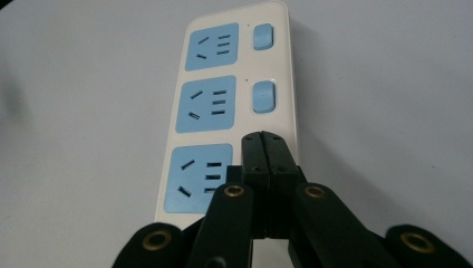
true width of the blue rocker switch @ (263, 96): 12 millimeters
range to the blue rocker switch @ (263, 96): 126 millimeters
